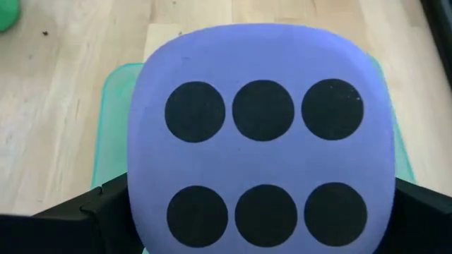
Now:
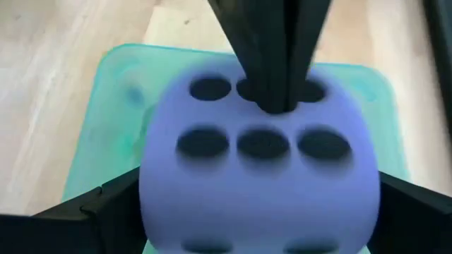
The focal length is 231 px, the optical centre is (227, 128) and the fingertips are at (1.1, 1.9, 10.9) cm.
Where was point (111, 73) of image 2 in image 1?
[115, 93]
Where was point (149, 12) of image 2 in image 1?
[145, 30]
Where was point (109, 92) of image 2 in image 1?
[117, 110]
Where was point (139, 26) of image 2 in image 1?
[137, 45]
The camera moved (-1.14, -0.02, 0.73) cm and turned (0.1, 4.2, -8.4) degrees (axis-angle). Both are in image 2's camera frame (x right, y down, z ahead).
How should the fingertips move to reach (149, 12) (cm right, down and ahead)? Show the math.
Match in image 1: (145, 30)
Lens distortion: small
Corrected for the turn = (145, 30) rotated by (-0.1, -4.2, 8.4) degrees = (141, 15)
Shift in x = 141 - 149 = -8 px, too small to triangulate
Estimated depth ≈ 25.6 cm
Right of the camera ≈ -8.7 cm
Down from the camera ≈ -13.0 cm
Offset = (right, down, depth) - fingertips = (-8.7, -13.0, 25.6) - (1.1, 1.9, 10.9) = (-9.8, -14.9, 14.7) cm
Would the fingertips close on that exact spot? no
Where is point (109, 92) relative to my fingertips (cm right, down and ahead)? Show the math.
Match in image 1: (117, 110)
Lens distortion: small
Corrected for the turn = (117, 110) rotated by (-0.1, -4.2, 8.4) degrees = (100, 92)
Shift in x = 100 - 109 = -9 px, too small to triangulate
Estimated depth ≈ 21.5 cm
Right of the camera = (x - centre x) × depth / focal length = (109 - 227) × 21.5 / 231 = -11.0 cm
Down from the camera = (y - centre y) × depth / focal length = (92 - 128) × 21.5 / 231 = -3.4 cm
Offset = (right, down, depth) - fingertips = (-11.0, -3.4, 21.5) - (1.1, 1.9, 10.9) = (-12.1, -5.3, 10.6) cm
Would the fingertips close on that exact spot? no
